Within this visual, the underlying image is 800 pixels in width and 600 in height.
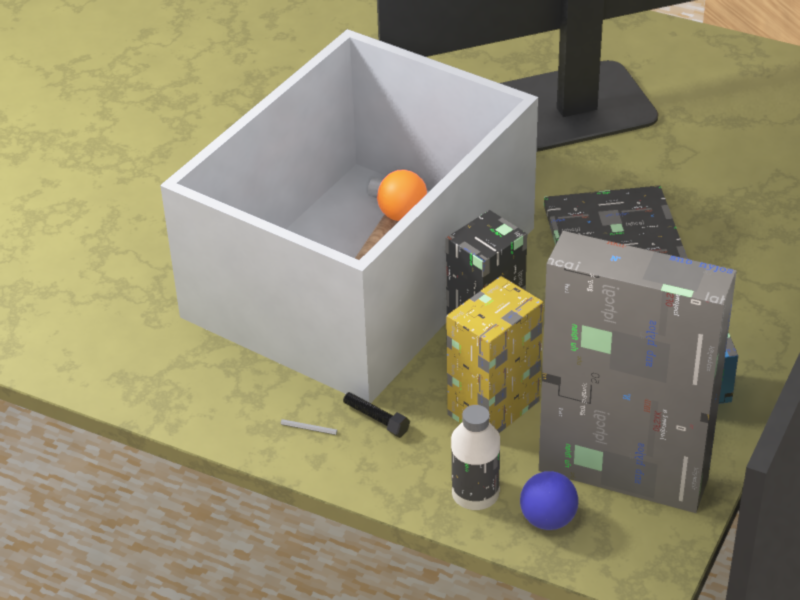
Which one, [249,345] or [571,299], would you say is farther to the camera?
[249,345]

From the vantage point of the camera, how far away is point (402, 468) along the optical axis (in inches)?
83.34

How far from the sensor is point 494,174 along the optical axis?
226.4 centimetres

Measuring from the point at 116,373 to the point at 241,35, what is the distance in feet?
2.509

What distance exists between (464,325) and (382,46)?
50.6 centimetres

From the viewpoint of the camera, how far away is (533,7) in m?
2.497

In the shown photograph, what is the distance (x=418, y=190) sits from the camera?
7.803 ft

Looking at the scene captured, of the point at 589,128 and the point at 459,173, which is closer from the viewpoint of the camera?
the point at 459,173

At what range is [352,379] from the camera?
86.04 inches

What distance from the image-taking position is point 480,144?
2.221m

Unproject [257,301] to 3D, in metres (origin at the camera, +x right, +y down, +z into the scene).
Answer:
(-0.177, 0.002, 2.203)

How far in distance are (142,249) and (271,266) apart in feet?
1.136

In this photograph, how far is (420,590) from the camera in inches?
117.95

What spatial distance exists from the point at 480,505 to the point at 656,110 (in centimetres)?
81.1

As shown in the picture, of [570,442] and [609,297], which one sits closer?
[609,297]

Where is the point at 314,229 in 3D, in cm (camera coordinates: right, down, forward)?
(-11.8, -9.7, 244.5)

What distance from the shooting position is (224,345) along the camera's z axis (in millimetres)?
2282
